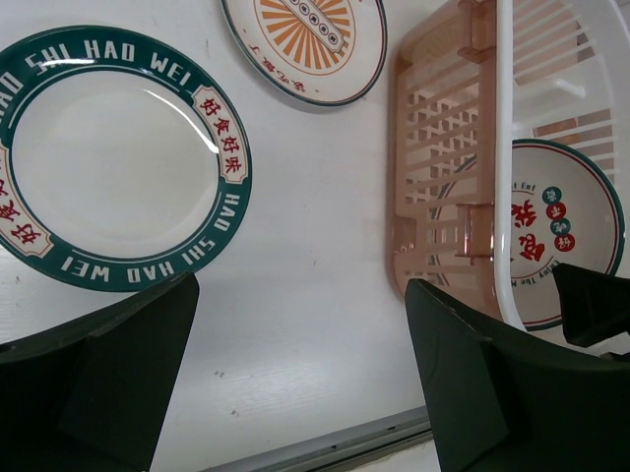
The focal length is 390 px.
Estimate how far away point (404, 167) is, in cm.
43.5
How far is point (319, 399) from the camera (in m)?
0.402
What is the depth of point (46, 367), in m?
0.069
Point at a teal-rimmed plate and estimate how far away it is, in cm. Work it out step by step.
Location: (108, 157)
Opposite edges: (125, 291), (126, 29)
Apparent size = √((126 - 125)² + (291 - 29)²) = 262 px
True size ≈ 19.7 cm
Depth = focal length × true size / apparent size = 390 × 19.7 / 262 = 29.3 cm
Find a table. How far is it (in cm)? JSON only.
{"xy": [295, 216], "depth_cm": 39.2}
